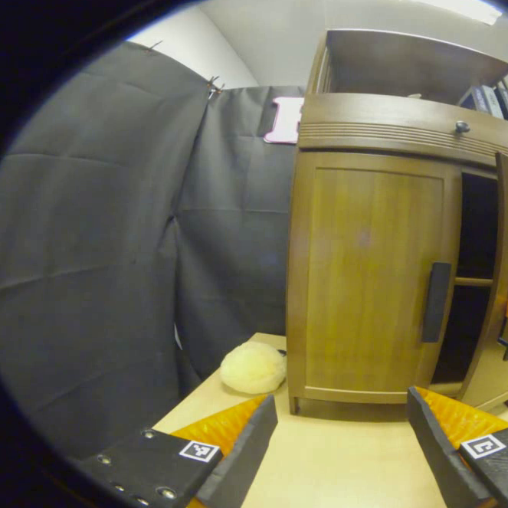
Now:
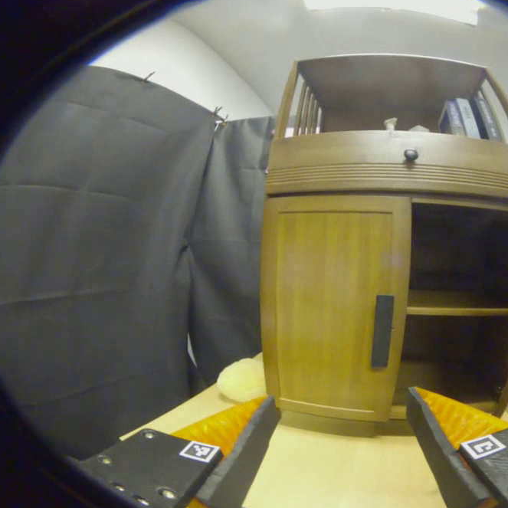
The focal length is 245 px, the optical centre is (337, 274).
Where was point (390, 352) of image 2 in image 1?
moved
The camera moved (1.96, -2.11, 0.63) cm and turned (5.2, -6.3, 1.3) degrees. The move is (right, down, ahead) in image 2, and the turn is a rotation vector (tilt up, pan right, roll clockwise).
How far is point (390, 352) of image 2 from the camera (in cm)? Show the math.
In image 1: it moved, so can't triangulate
Estimated depth ≈ 30.5 cm
